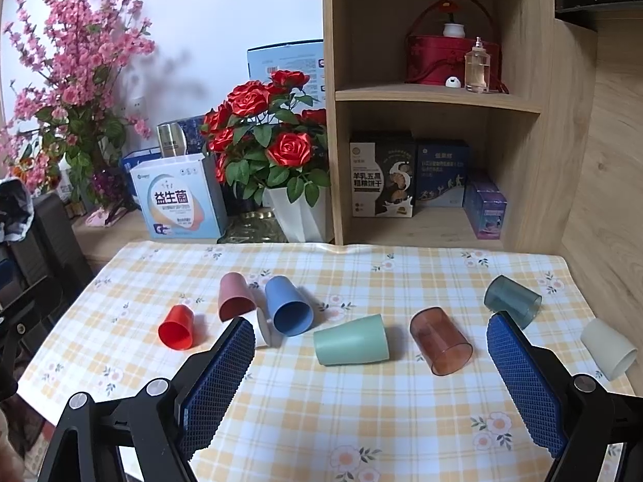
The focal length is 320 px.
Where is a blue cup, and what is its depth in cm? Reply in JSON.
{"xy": [291, 313], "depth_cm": 53.8}
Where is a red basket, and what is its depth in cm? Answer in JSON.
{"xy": [434, 58], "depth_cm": 67.8}
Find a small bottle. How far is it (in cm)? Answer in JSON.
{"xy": [477, 60], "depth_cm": 57.6}
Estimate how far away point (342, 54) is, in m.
0.60
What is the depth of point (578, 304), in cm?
55.3
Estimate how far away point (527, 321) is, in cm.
50.5
